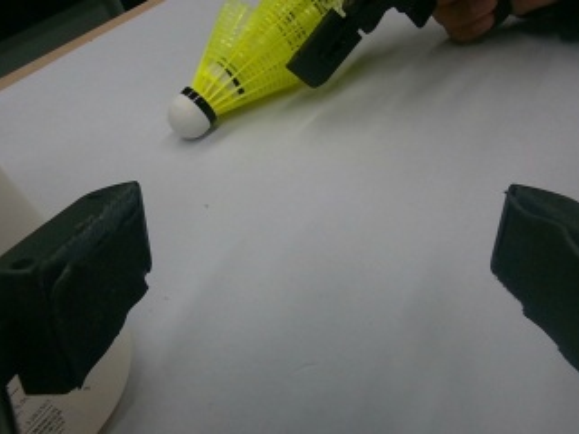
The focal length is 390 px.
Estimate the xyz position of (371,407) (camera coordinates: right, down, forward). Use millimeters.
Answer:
(26, 61, 125)

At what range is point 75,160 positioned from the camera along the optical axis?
0.845ft

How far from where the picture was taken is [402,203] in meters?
0.182

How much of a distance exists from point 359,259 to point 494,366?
6.2cm

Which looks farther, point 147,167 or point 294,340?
point 147,167

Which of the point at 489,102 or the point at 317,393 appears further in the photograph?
the point at 489,102

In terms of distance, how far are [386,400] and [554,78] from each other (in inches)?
8.47

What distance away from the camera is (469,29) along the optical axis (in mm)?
263

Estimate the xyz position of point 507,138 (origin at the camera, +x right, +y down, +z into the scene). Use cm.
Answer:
(11.2, -4.1, 20.0)

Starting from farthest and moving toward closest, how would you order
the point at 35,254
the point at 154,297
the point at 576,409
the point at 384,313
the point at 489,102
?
the point at 489,102, the point at 154,297, the point at 384,313, the point at 576,409, the point at 35,254

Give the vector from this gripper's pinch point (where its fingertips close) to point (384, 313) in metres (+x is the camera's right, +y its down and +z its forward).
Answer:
(0.029, 0.041, 0.038)

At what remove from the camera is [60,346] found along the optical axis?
0.213 feet

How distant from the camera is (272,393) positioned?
0.437ft

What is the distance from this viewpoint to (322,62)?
9.20 inches

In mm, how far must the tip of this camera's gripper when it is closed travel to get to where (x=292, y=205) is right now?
86

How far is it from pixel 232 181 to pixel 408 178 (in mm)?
92

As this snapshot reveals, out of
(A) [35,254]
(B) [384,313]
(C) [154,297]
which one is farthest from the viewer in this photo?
(C) [154,297]

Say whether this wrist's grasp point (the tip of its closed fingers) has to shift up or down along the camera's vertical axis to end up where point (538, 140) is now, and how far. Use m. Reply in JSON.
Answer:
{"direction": "up", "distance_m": 0.034}

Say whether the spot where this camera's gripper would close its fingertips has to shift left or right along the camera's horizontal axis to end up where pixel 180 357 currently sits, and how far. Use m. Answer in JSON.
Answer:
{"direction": "left", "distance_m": 0.048}

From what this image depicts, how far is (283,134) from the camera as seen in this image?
236 mm

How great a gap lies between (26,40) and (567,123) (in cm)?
180.1

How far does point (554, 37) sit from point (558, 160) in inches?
5.30

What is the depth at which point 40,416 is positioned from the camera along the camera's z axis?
0.099 m

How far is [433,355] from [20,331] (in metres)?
0.119

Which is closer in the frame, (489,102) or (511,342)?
(511,342)

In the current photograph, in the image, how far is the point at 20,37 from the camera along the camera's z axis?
147.8 cm

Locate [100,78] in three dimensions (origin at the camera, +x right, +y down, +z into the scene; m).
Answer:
(-0.164, -0.121, 0.342)
